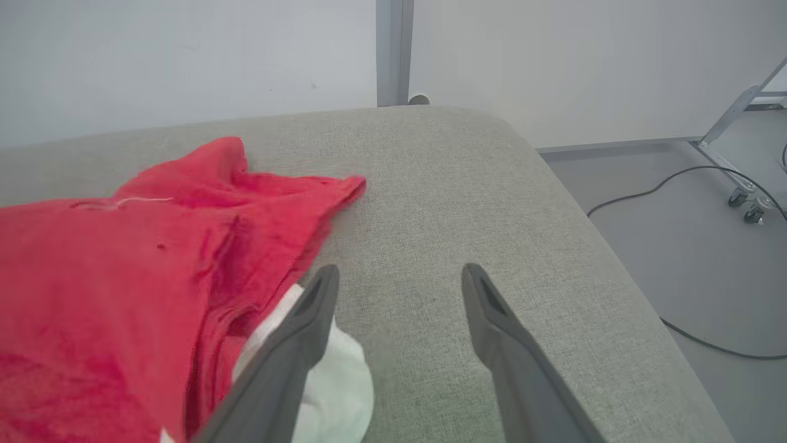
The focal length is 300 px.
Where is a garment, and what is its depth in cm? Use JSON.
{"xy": [123, 258], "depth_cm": 15.9}
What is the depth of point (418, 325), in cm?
18.0
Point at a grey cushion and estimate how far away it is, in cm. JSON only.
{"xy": [467, 185], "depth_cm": 26.0}
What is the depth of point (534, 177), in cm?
27.8
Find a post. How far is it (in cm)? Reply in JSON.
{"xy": [393, 49], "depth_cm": 45.4}
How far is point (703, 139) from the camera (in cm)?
78.7
